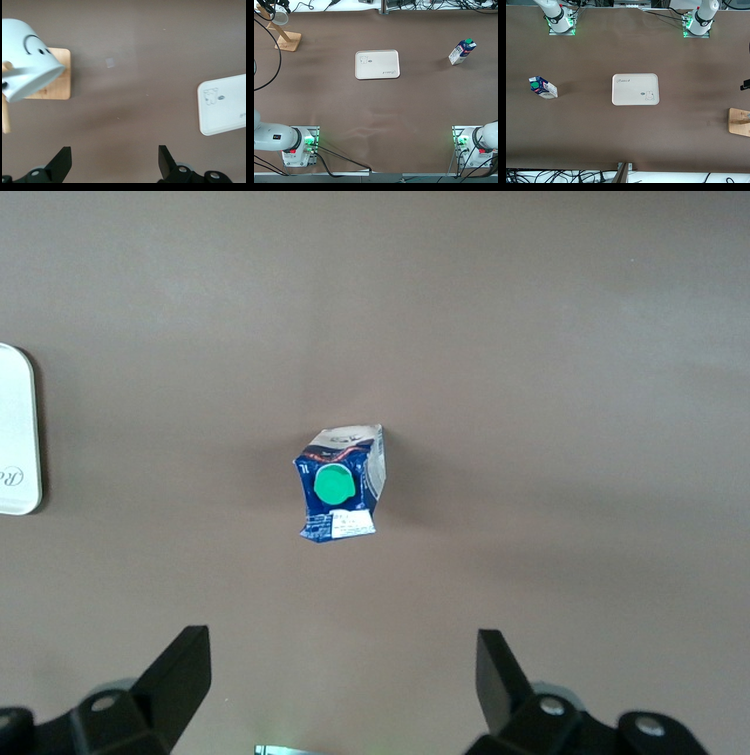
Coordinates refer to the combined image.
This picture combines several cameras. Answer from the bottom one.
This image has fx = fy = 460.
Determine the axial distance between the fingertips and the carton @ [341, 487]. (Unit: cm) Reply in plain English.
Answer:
In the gripper's forward direction, the gap from the tips to the carton @ [341, 487] measures 21.8 centimetres.
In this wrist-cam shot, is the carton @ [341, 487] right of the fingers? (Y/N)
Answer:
N
